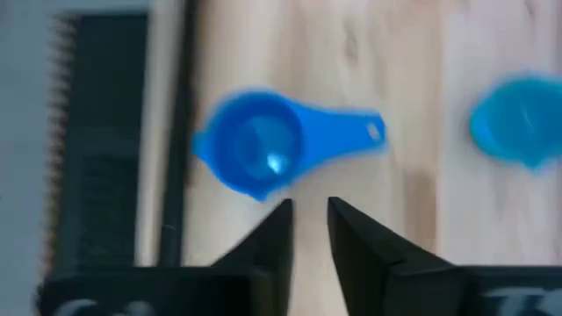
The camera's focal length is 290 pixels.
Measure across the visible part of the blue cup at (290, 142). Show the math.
Physical span: about 6.7 cm
Edge pixels: (269, 92), (303, 173)
Span in the image = sqrt((303 - 269)^2 + (173 - 92)^2) = 88 px
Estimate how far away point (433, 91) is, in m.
0.252
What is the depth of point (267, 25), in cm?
27.0
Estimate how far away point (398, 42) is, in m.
0.258
